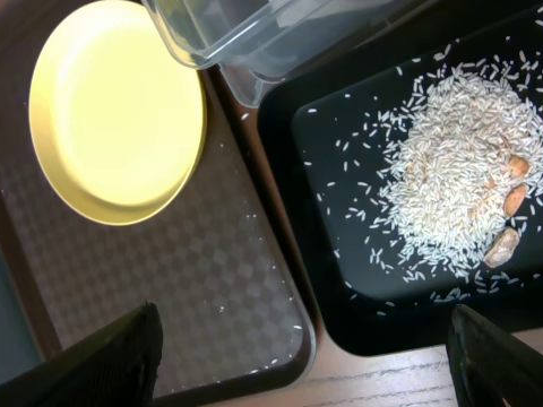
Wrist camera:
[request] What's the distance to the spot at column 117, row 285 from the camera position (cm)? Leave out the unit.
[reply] 36.2
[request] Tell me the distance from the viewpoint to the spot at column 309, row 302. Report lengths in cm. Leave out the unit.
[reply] 28.6
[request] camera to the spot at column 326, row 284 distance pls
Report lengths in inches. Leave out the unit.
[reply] 10.5
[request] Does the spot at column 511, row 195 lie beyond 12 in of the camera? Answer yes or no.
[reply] no
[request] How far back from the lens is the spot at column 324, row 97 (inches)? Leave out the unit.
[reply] 10.3
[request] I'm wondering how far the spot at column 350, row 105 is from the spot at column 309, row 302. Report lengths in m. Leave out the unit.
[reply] 0.152
